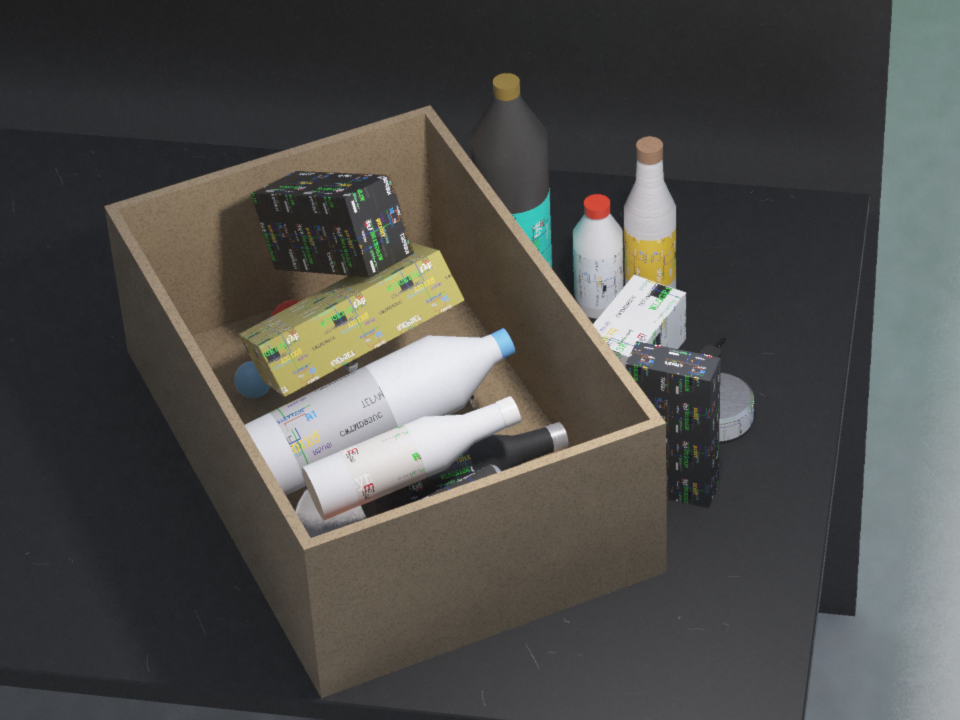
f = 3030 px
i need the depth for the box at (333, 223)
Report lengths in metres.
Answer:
3.29 m from the camera.
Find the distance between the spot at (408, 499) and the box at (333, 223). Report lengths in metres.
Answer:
They're about 0.32 m apart.
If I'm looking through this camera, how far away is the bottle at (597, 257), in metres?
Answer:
Its depth is about 3.49 m.
